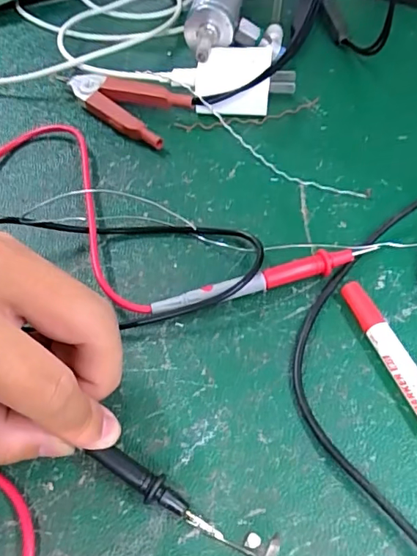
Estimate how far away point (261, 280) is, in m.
0.24
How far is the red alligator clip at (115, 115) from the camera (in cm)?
32.5
